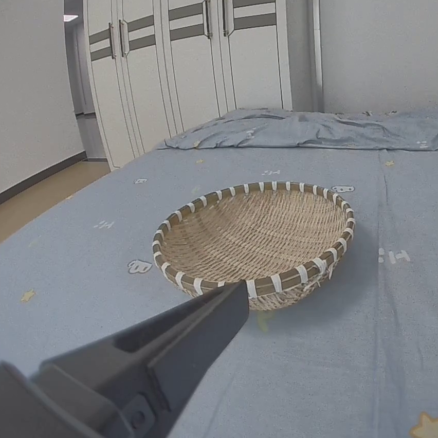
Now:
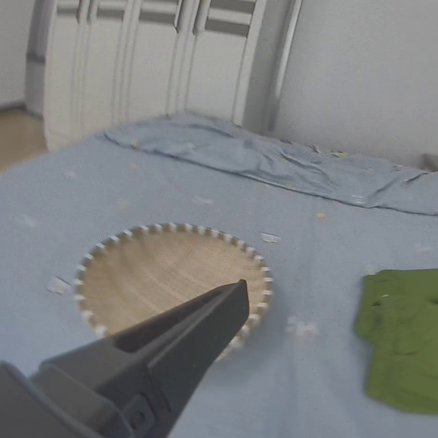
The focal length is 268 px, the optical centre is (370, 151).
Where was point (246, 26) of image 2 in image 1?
[273, 15]
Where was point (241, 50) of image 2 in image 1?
[274, 39]
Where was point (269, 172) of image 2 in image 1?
[329, 138]
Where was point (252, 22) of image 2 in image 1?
[277, 10]
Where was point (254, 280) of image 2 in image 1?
[335, 221]
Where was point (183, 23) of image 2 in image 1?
[213, 29]
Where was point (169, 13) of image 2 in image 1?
[197, 24]
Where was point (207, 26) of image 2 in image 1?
[236, 26]
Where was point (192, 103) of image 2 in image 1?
[241, 101]
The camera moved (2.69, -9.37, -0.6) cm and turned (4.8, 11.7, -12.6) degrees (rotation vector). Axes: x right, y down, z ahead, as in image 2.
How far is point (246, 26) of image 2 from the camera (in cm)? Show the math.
Match in image 1: (273, 15)
Lens distortion: too large to triangulate
Depth ≈ 118.6 cm
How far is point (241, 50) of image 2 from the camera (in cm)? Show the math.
Match in image 1: (274, 39)
Lens distortion: too large to triangulate
Depth ≈ 121.3 cm
